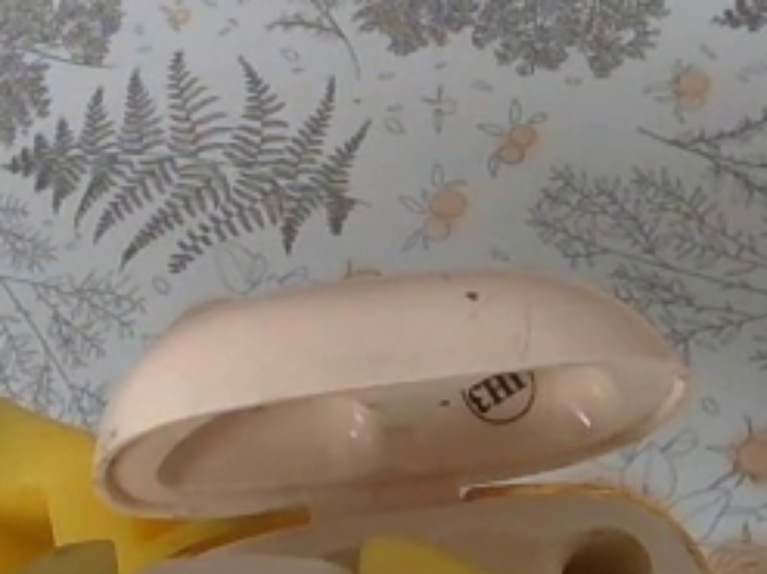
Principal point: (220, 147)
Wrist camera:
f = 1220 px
<question>Report the vector from the camera to the lid as three numbers in cm, with axes x forward, y left, z up.</question>
<answer>(9.9, -1.1, -2.0)</answer>
